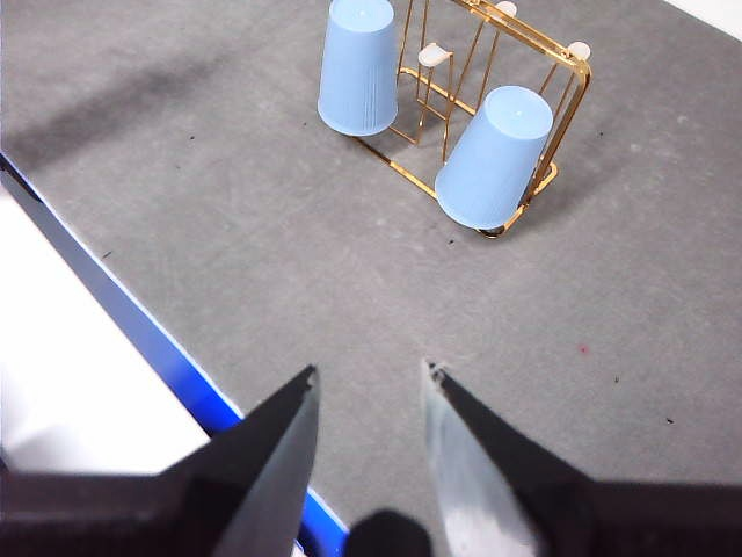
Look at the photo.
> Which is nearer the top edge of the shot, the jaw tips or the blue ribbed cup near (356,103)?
the blue ribbed cup near (356,103)
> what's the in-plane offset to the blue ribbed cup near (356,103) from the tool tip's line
2.1 centimetres left and 4.6 centimetres up
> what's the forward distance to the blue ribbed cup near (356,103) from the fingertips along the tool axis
40.4 centimetres
